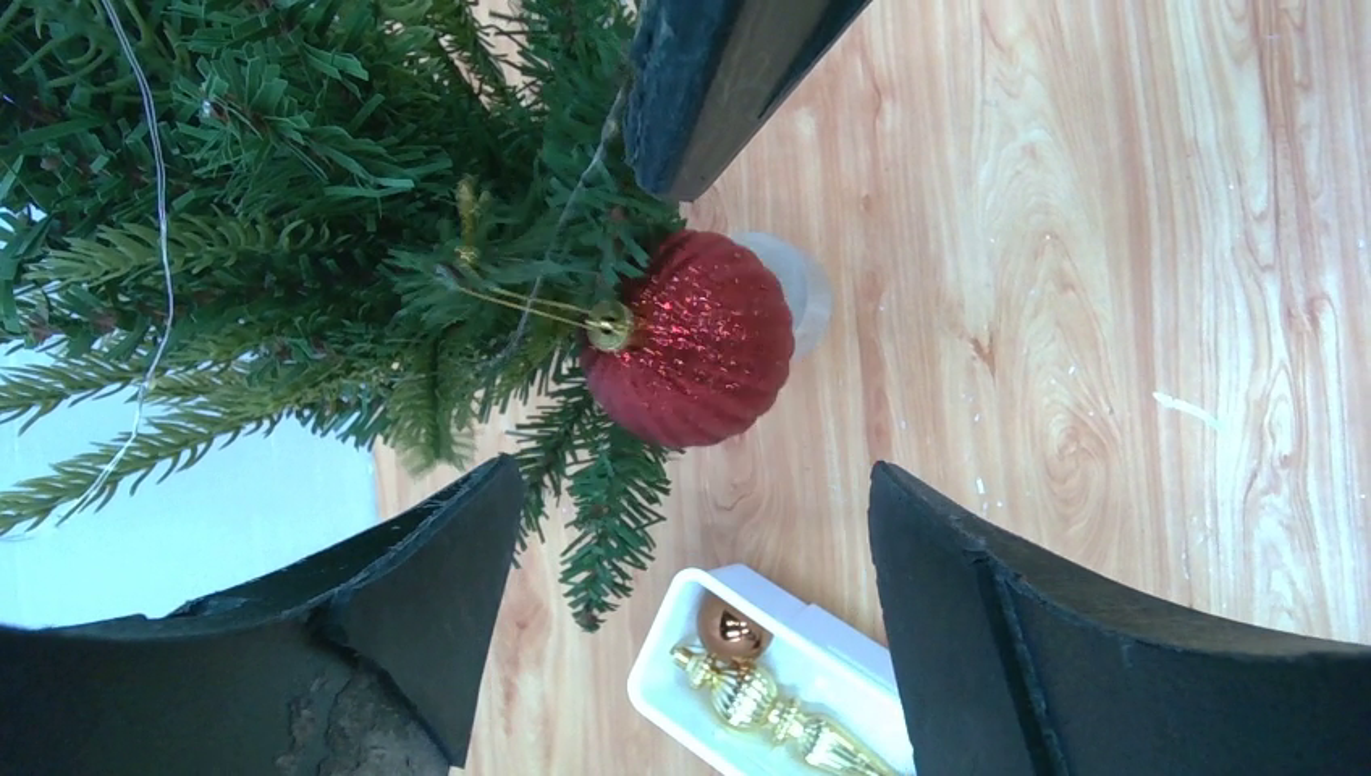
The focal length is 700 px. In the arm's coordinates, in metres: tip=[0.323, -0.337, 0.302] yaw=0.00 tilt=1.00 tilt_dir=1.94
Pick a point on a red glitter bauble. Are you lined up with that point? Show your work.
Red glitter bauble: pixel (687, 387)
Spot straight below the gripper: (933, 432)
Offset right in the image ≈ -0.004 m
Offset up in the image ≈ 0.019 m
Image right, in the arm's axes = (cos(yaw), sin(yaw)) = (cos(0.00), sin(0.00)) = (1.000, 0.000)
Image up, in the arm's axes = (-sin(yaw), cos(yaw)) = (0.000, 1.000)
Move = offset right × image right + offset up × image up = -0.004 × (1.000, 0.000) + 0.019 × (0.000, 1.000) = (-0.004, 0.019) m
Goal = tip + move = (0.323, -0.337) + (-0.004, 0.019) = (0.319, -0.318) m
Distance to move = √((-0.004)² + 0.019²) = 0.019 m
Lined up (within 0.02 m)? 0.019 < 0.02, so yes
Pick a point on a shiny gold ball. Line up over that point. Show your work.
Shiny gold ball: pixel (734, 639)
Spot straight below the gripper: (933, 432)
Offset right in the image ≈ -0.104 m
Offset up in the image ≈ -0.125 m
Image right, in the arm's axes = (cos(yaw), sin(yaw)) = (cos(0.00), sin(0.00)) = (1.000, 0.000)
Image up, in the arm's axes = (-sin(yaw), cos(yaw)) = (0.000, 1.000)
Move = offset right × image right + offset up × image up = -0.104 × (1.000, 0.000) + (-0.125) × (0.000, 1.000) = (-0.104, -0.125) m
Goal = tip + move = (0.323, -0.337) + (-0.104, -0.125) = (0.219, -0.462) m
Distance to move = √((-0.104)² + (-0.125)²) = 0.163 m
Lined up before moving (within 0.02 m)? 0.163 ≥ 0.02, so no
